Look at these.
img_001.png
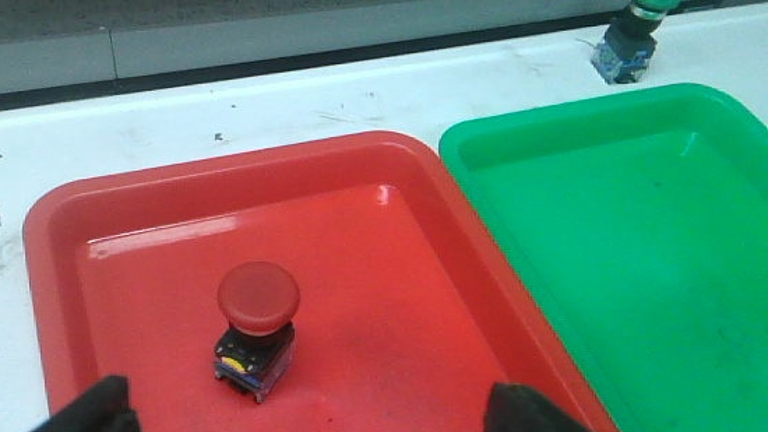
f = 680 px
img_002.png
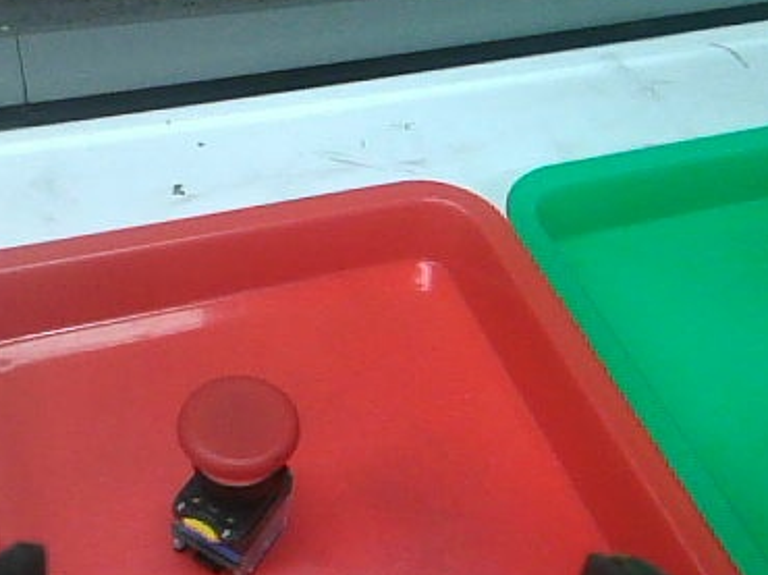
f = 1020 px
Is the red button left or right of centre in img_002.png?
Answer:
left
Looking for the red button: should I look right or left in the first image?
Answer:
left
